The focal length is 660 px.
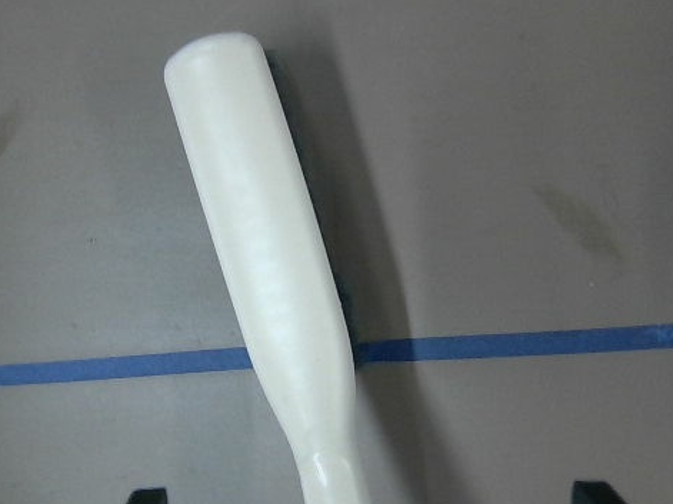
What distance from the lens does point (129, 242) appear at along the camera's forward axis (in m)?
0.295

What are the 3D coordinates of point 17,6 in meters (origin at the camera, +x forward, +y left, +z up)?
(0.294, 0.143, 0.110)

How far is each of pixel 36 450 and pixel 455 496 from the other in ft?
0.633

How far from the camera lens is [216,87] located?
22.9 centimetres

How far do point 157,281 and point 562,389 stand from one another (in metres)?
0.180

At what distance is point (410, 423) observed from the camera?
0.287 m

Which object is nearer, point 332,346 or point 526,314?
point 332,346

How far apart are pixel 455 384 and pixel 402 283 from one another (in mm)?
49

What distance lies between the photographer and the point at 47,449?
30.5 centimetres

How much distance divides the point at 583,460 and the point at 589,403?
0.96 inches

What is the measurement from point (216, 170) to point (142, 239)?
0.079m

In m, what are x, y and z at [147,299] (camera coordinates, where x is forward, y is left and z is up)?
(0.296, 0.085, -0.021)

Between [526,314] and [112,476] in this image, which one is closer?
[526,314]

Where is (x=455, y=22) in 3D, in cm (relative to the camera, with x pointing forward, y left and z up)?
(27.5, -4.8, 9.4)

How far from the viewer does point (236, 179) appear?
0.758 feet

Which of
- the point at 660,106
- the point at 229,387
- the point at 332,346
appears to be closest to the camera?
the point at 332,346

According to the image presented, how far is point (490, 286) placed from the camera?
280 millimetres

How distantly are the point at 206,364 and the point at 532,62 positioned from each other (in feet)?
0.618

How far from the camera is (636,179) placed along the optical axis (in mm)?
272

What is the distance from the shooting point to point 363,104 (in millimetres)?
281

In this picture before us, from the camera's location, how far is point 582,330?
0.909 ft

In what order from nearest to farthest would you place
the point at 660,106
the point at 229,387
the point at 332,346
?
the point at 332,346
the point at 660,106
the point at 229,387

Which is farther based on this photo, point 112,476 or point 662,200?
point 112,476
